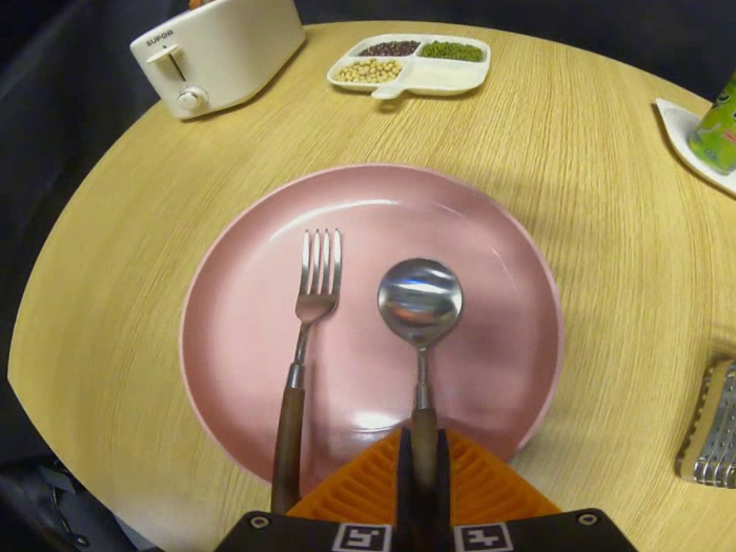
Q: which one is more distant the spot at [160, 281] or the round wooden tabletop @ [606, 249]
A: Farther: the spot at [160, 281]
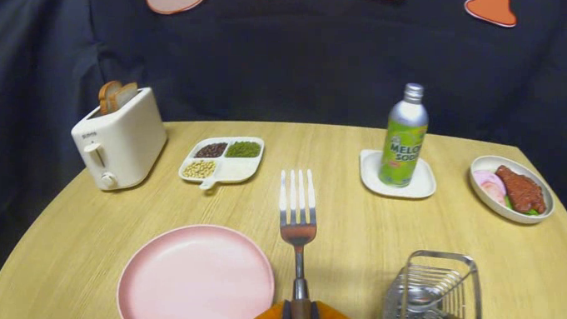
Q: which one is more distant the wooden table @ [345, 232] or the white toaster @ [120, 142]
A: Farther: the white toaster
